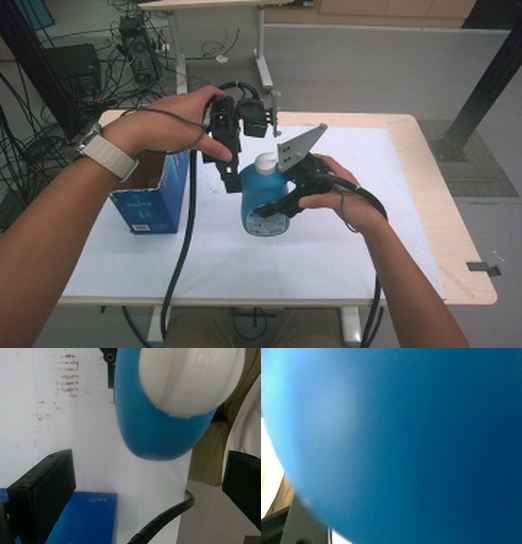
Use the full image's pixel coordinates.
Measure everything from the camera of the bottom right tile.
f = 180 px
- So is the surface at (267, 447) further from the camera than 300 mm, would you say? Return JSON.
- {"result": true}
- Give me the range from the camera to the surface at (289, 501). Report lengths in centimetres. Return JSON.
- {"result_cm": 37.3}
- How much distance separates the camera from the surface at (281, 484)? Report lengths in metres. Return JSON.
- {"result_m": 0.366}
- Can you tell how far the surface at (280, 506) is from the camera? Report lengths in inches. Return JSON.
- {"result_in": 14.5}
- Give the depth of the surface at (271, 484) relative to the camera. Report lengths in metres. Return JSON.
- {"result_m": 0.346}
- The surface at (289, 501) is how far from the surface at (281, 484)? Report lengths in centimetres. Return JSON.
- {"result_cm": 4.3}
